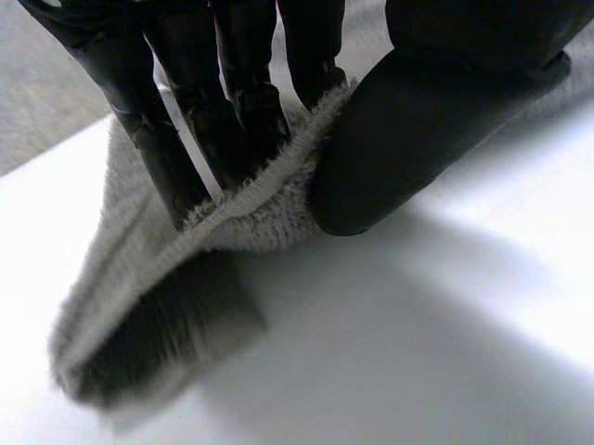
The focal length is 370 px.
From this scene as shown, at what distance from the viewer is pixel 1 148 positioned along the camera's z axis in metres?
0.48

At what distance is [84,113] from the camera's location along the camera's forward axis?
50.7 centimetres

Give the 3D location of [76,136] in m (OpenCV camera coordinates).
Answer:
(-0.301, -0.121, 0.491)

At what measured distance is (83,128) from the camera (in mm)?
512

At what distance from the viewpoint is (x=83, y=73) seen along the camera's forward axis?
48.9cm

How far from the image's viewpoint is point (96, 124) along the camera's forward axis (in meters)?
0.50

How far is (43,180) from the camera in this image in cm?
39.1

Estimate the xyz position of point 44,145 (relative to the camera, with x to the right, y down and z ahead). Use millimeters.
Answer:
(-350, -111, 498)

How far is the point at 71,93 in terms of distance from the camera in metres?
0.49

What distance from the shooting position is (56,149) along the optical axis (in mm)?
480

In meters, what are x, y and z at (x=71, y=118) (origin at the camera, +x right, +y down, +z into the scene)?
(-0.314, -0.150, 0.502)

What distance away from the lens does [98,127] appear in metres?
0.48
